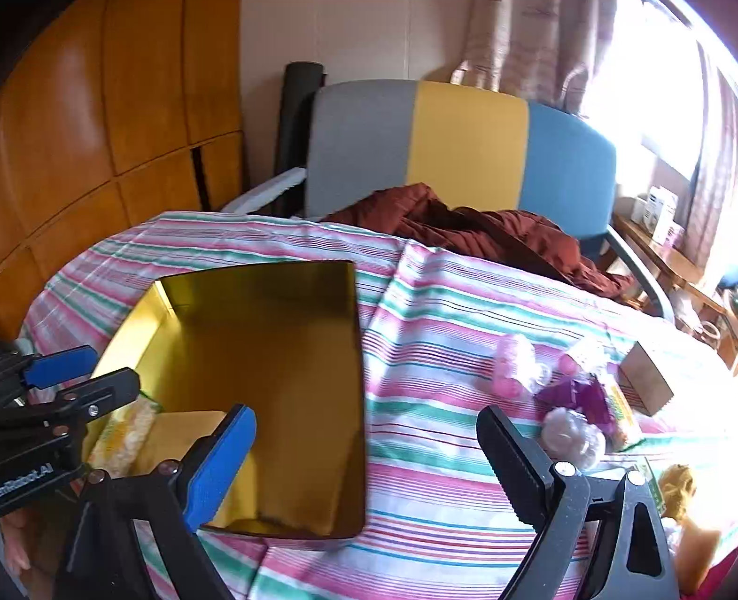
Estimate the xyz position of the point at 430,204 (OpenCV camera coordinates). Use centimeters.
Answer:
(13.6, -21.5, 61.6)

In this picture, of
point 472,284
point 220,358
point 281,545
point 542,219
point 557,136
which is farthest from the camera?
point 557,136

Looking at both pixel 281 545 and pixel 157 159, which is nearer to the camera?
pixel 281 545

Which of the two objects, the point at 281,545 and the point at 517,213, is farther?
the point at 517,213

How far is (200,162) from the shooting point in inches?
39.35

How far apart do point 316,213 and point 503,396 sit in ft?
3.236

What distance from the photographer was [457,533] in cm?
15.1

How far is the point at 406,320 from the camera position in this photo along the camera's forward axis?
345 mm

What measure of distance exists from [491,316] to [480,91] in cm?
85.7

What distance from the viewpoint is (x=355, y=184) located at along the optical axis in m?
0.982

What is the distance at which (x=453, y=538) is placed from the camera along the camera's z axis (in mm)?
148

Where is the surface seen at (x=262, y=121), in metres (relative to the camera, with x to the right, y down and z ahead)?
(-0.522, -0.903, 1.178)

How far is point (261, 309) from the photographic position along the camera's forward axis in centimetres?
34.1

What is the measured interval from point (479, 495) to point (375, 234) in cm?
43.8

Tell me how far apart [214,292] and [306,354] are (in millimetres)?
163

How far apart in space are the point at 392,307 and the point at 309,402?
15.9 centimetres

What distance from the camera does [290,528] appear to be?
15.6 centimetres

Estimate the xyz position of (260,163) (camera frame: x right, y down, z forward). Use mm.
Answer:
(-557, -723, 1315)

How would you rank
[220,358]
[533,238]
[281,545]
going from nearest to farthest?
[281,545], [220,358], [533,238]

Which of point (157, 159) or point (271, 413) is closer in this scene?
point (271, 413)

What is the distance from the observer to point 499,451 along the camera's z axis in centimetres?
8.5

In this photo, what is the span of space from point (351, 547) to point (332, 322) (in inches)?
9.16

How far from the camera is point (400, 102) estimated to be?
815mm
